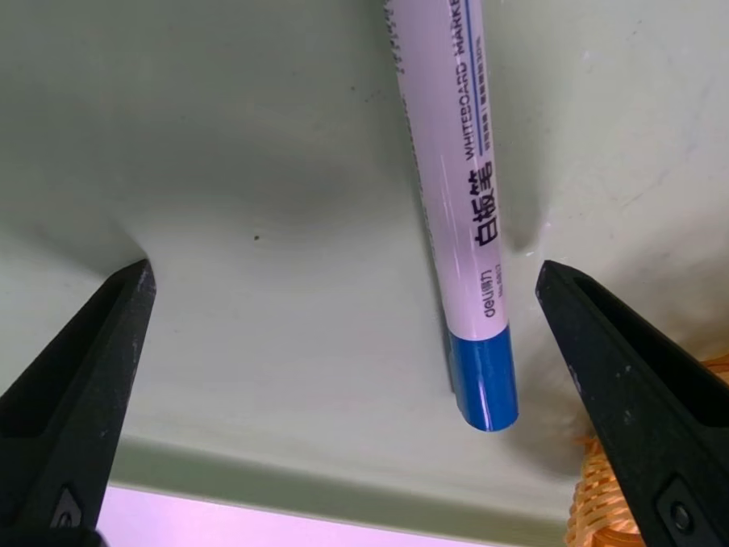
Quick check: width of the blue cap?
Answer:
16mm
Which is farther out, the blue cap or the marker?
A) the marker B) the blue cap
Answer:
B)
